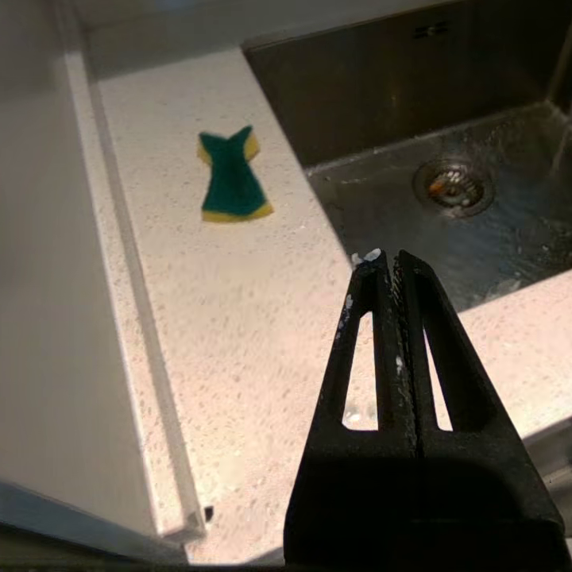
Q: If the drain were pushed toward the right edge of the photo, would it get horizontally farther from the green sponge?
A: yes
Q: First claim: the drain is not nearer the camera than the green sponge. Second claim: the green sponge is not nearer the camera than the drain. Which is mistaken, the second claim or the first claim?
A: the second claim
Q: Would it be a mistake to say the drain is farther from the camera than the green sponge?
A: no
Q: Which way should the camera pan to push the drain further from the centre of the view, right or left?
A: left
